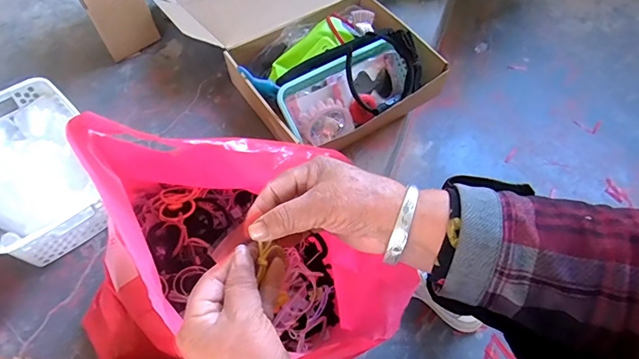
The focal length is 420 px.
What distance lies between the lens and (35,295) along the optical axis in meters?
0.62

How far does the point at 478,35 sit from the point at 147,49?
0.94m

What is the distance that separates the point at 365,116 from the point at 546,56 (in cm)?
75.1

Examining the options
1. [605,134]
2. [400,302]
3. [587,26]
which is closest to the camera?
[400,302]

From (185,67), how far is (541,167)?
0.84m

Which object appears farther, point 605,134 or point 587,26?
point 587,26

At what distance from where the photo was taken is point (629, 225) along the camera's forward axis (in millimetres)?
282

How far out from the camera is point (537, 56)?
1.18 metres

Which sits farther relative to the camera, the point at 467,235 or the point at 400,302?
the point at 400,302

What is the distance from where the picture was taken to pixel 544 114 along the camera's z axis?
106.6 centimetres

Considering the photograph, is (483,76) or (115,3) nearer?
(115,3)

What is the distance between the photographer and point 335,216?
0.958ft

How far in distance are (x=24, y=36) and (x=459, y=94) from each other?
3.360 ft

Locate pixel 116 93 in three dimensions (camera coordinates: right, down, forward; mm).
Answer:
(-407, -173, 844)

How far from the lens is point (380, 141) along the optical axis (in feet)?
2.56

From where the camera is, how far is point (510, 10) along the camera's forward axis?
4.251 feet

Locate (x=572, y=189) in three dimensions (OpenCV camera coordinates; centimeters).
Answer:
(57.6, 2.2, 94.5)

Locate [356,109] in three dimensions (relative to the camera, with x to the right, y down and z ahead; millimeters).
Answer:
(65, -124, 736)

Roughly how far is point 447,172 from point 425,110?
167 millimetres

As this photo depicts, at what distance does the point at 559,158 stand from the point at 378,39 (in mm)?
568

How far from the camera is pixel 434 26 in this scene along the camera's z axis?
989 millimetres

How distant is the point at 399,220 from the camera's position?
0.29m

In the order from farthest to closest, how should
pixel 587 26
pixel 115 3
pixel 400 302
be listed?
pixel 587 26, pixel 115 3, pixel 400 302
